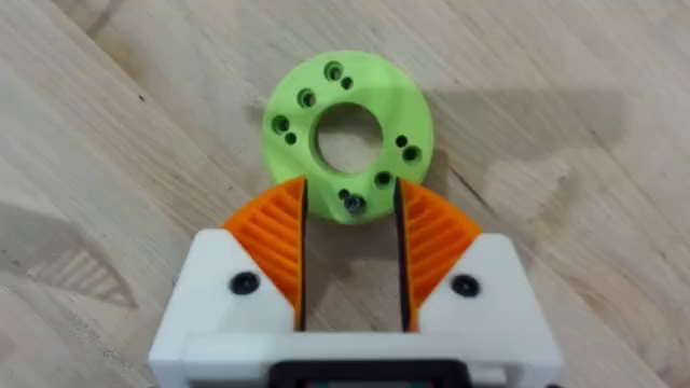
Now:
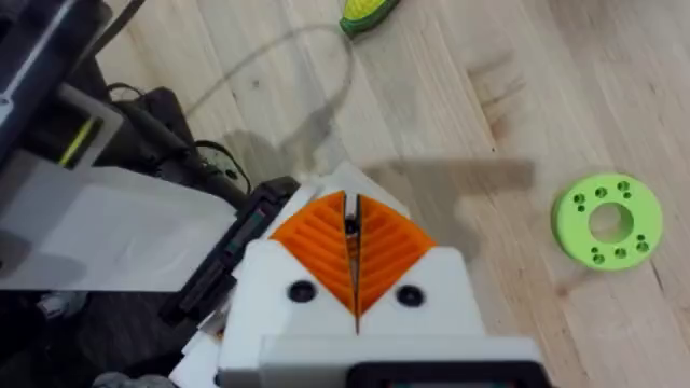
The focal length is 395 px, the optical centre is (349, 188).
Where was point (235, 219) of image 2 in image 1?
out of view
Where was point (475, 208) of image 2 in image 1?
[161, 203]
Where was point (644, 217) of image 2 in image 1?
[389, 105]
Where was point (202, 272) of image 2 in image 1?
out of view
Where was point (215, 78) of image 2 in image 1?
out of view
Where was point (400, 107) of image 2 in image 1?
out of view
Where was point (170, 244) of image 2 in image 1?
out of view
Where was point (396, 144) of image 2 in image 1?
[1, 157]
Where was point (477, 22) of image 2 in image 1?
out of view
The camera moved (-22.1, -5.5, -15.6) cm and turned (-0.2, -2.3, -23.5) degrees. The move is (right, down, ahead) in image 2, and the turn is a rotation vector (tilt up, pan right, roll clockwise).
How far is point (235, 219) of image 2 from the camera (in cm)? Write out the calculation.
Same point in image 1: out of view, so can't triangulate
Depth by eye ≈ 22.4 cm
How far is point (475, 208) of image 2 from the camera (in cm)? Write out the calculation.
Same point in image 1: (161, 203)
Lens distortion: small
With the camera's turn undone = (161, 203) rotated by (0.2, 2.3, 23.5) degrees = (189, 130)
Shift in x = 189 − 475 = -286 px
Pixels from centre = 189 − 349 = -160 px
Depth = (focal length × move right − pixels from centre × move ahead) ÷ shift = (395 × (-22.1) − (-160) × (-15.6)) ÷ (-286) = (-8729.5 − 2496) ÷ (-286) = -11225.5 ÷ (-286) = 39.2 cm
